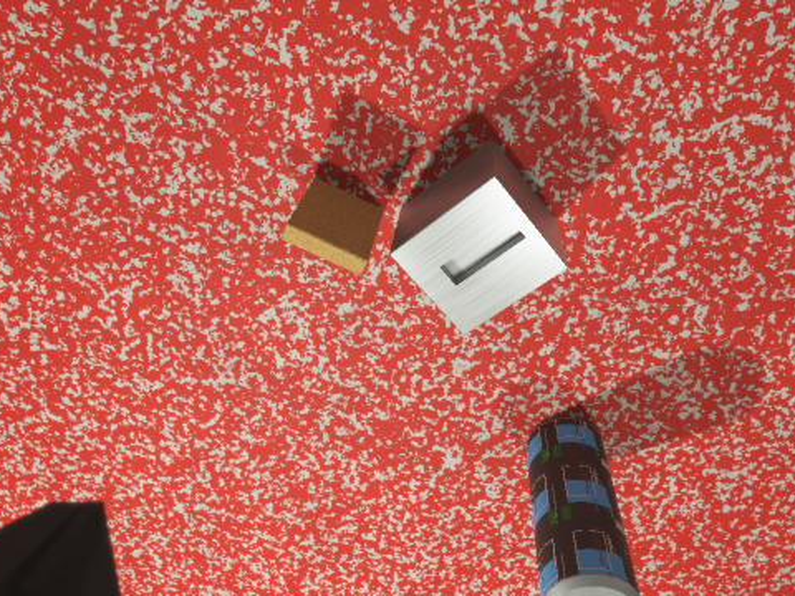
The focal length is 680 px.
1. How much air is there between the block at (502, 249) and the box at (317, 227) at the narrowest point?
About 1cm
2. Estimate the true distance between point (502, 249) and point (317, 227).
About 9cm
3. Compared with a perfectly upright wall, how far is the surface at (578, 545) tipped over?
About 0°
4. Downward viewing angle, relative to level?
About 60°
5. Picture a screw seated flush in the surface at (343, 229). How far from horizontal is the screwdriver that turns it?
About 0°
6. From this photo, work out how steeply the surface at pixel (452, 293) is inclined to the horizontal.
About 1°
